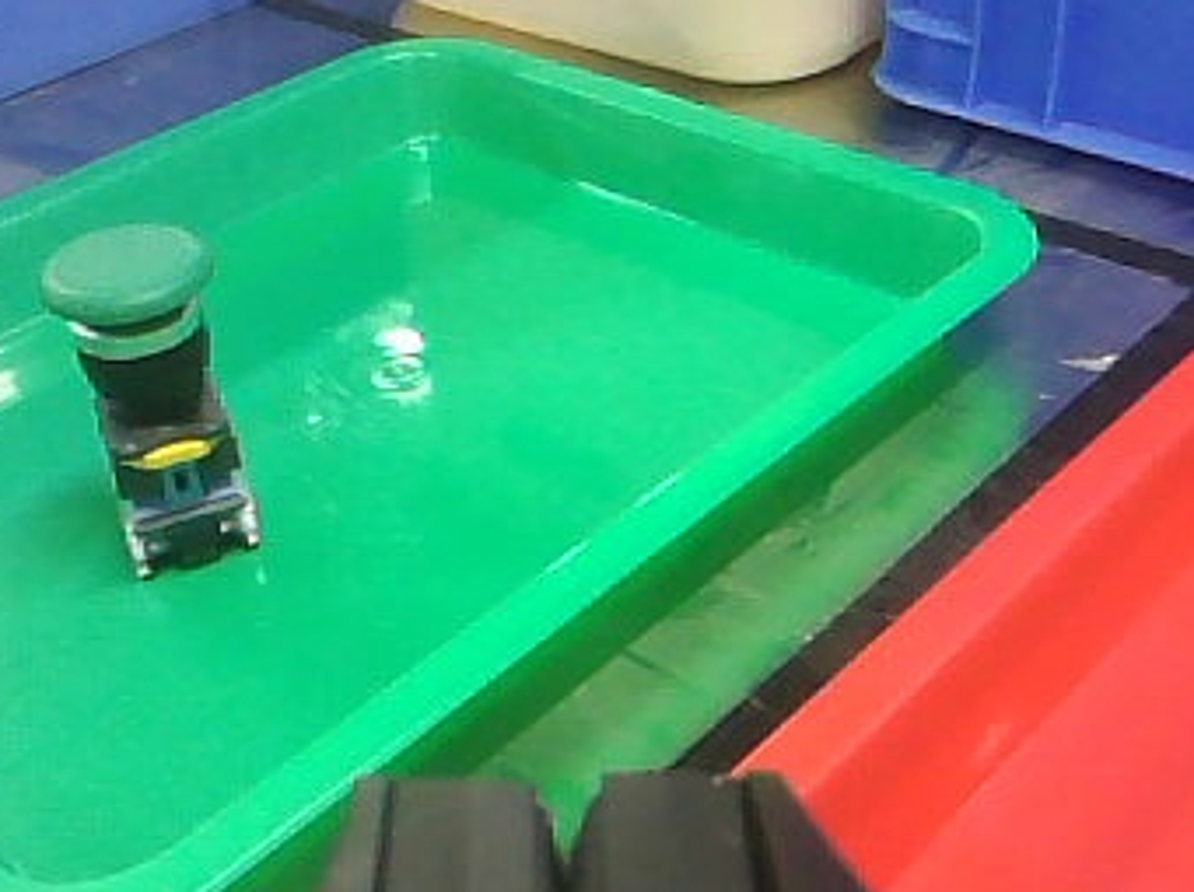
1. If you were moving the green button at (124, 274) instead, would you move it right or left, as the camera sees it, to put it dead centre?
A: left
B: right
B
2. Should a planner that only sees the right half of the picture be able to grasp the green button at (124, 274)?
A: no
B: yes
A
